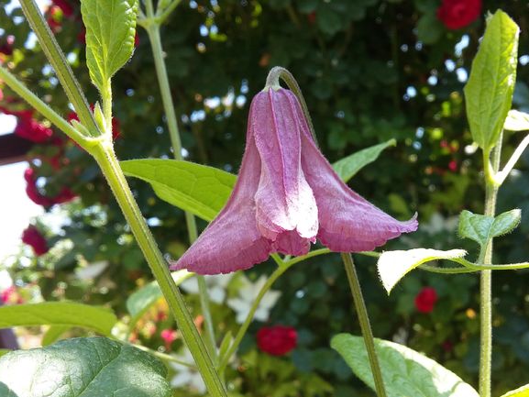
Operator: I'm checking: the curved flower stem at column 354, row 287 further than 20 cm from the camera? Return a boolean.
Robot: True
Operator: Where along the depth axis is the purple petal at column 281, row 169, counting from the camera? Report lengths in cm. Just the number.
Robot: 24.8
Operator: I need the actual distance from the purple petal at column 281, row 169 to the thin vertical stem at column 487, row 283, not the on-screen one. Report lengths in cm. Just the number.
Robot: 6.5
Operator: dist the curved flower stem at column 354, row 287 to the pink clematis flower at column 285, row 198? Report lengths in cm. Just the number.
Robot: 3.3
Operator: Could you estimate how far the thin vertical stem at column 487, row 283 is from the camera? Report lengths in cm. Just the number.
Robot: 26.4
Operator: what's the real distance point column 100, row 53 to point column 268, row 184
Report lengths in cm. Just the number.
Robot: 5.3
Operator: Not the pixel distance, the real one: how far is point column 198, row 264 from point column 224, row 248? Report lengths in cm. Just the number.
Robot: 0.7
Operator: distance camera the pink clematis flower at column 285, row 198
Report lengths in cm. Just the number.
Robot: 24.0
